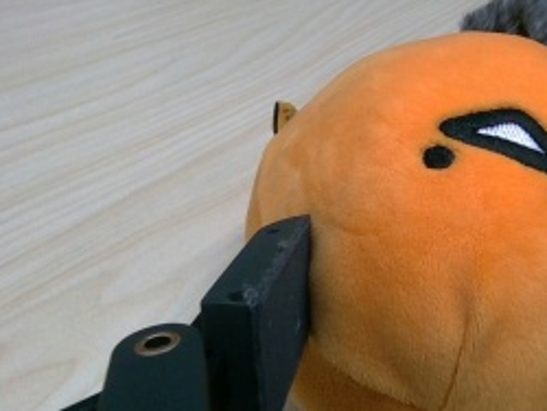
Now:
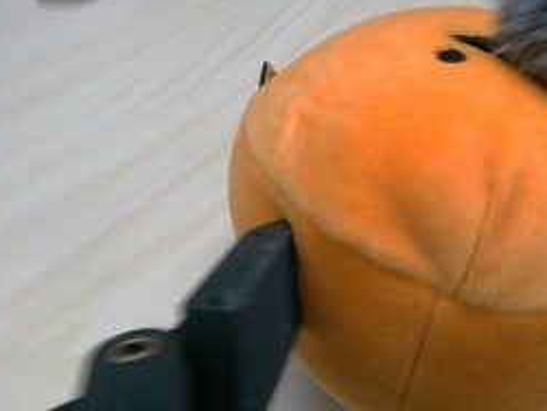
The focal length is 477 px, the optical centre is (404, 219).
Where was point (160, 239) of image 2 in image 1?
[191, 204]
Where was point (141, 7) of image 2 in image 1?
out of view
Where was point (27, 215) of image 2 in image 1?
[58, 168]
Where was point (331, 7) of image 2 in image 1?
[357, 21]
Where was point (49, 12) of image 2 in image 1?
out of view
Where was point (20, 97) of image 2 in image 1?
[54, 62]
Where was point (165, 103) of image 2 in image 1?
[197, 84]
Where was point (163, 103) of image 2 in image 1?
[195, 84]
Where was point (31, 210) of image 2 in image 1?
[63, 165]
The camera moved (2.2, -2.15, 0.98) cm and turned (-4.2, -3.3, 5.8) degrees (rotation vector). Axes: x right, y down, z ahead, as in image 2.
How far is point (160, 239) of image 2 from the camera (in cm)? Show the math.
Same point in image 1: (191, 204)
Lens distortion: small
With the camera's turn undone = (191, 204) rotated by (4.2, 3.3, -5.8) degrees = (220, 190)
Disparity in x = 220 − 160 = 60 px
Pixels from centre = 220 − 404 = -184 px
Depth = (focal length × move right − pixels from centre × move ahead) ÷ disparity = (477 × 2.2 − (-184) × 0.98) ÷ 60 = (1049.4 − (-180.32)) ÷ 60 = 1229.72 ÷ 60 = 20.5 cm
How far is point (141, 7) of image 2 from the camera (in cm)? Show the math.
Same point in image 1: out of view, so can't triangulate
Depth by eye ≈ 34.3 cm
